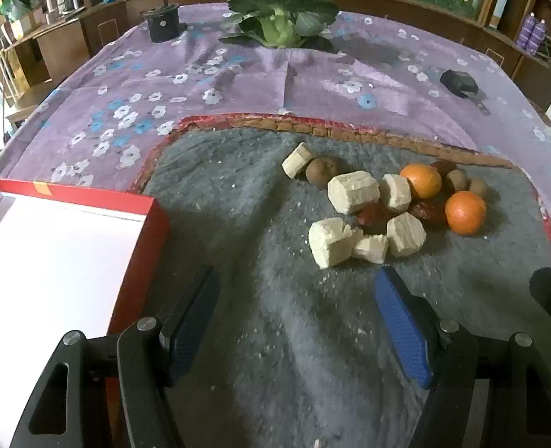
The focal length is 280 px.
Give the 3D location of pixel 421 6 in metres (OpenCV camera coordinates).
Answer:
(0.633, -0.958, 0.812)

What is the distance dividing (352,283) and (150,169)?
177 mm

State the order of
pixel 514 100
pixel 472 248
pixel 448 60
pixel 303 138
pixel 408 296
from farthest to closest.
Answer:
pixel 448 60 → pixel 514 100 → pixel 303 138 → pixel 472 248 → pixel 408 296

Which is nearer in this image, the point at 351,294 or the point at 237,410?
the point at 237,410

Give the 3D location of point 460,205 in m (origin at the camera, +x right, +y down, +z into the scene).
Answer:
(0.132, -0.011, 0.166)

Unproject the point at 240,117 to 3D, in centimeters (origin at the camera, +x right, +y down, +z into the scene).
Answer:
(-3.3, -9.5, 23.5)

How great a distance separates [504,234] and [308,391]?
0.668 feet

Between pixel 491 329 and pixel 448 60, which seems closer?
pixel 491 329

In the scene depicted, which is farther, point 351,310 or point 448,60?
point 448,60

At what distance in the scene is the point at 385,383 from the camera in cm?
13.0

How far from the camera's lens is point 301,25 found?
28.8 centimetres

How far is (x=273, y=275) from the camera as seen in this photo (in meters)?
0.166

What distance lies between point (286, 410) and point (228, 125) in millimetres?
220

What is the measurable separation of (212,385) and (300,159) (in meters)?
0.156

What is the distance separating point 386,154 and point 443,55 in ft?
1.253

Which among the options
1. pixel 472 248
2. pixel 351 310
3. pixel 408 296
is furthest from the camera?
pixel 472 248

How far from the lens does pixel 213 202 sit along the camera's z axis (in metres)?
0.194

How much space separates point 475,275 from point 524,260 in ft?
0.220

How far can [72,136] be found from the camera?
250 mm

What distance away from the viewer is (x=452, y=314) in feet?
0.492

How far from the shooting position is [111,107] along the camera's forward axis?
0.902ft

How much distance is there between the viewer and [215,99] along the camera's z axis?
0.269m

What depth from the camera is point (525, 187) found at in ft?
0.649
